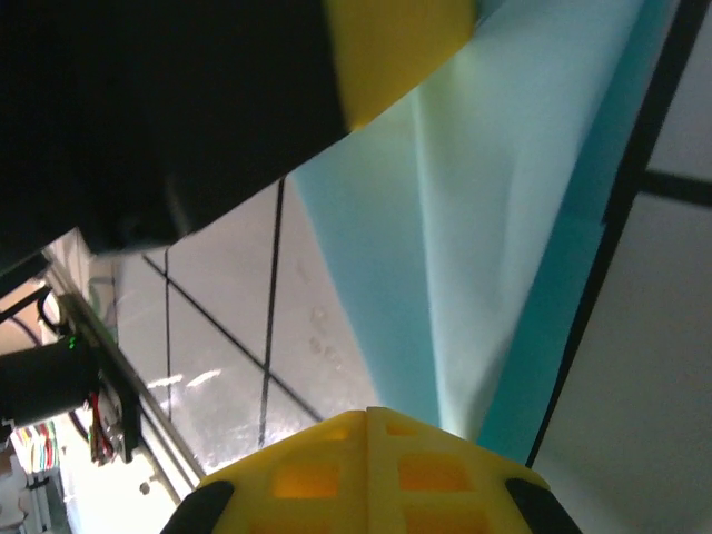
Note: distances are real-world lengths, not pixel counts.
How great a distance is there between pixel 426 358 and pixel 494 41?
7.4 centimetres

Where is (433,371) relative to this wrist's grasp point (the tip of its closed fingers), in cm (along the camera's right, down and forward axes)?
(1.8, -0.9, 2.0)

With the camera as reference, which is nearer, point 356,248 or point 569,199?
point 569,199

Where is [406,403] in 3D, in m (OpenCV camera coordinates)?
(0.014, 0.036, 0.122)

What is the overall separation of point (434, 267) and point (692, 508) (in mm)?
65

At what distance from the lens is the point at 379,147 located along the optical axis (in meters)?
0.113

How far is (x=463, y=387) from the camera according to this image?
4.20 inches

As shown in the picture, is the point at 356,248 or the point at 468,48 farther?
the point at 356,248

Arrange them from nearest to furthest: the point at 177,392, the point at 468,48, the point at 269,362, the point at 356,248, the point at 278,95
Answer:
the point at 278,95, the point at 468,48, the point at 356,248, the point at 269,362, the point at 177,392

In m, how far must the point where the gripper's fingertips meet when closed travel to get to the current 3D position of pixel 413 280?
0.040

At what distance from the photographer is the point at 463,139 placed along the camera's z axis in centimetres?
9.5

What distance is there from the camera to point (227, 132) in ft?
0.229

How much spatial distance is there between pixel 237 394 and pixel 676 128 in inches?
7.26

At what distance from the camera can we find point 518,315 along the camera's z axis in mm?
93

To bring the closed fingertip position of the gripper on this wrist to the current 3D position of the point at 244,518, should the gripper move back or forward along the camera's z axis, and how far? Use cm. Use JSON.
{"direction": "back", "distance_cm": 3.7}

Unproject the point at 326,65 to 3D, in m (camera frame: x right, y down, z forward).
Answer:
(-0.004, -0.032, 0.067)

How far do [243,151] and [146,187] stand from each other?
2.0 cm

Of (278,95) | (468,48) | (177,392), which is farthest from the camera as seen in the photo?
(177,392)

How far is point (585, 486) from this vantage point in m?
0.088

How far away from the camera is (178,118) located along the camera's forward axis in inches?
2.67

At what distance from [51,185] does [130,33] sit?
31mm

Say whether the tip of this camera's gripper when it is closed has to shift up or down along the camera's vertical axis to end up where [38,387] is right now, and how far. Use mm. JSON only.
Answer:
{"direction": "down", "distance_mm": 58}

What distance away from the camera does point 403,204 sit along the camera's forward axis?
11.1 cm

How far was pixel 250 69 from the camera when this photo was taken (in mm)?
66

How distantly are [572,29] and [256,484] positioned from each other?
0.299 ft

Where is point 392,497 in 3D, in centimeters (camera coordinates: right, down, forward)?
(0.5, 3.1, 5.9)

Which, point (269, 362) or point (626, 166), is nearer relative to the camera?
point (626, 166)
